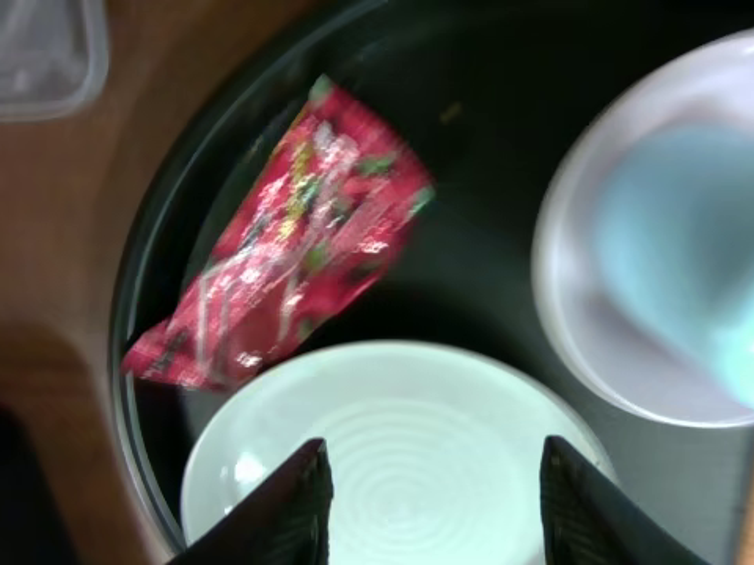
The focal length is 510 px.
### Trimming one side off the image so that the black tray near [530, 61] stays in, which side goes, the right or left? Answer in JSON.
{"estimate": "left"}

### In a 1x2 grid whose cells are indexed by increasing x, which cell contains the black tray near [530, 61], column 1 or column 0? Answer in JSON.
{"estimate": "column 1"}

